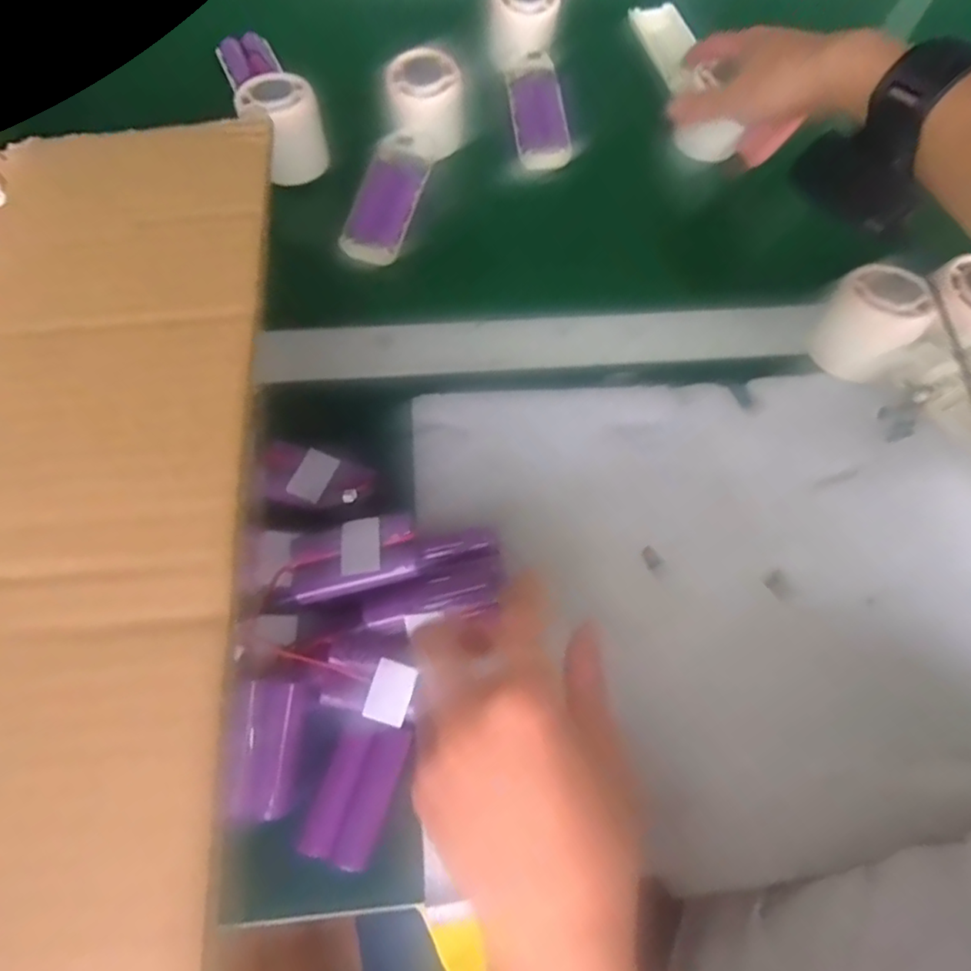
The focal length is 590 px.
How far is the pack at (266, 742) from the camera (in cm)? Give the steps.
Edge pixels: (273, 677), (257, 822)
Physical size ≈ 7.2 cm
Size in pixels = √((273 - 257)² + (822 - 677)²) = 146 px
Distance = focal length · physical size / size in pixels = 590 · 7.2 / 146 = 29.1 cm
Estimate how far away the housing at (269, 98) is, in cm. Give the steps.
Edge pixels: (232, 36), (309, 182)
Physical size ≈ 12.8 cm
Size in pixels = √((309 - 232)² + (182 - 36)²) = 165 px
Distance = focal length · physical size / size in pixels = 590 · 12.8 / 165 = 45.8 cm
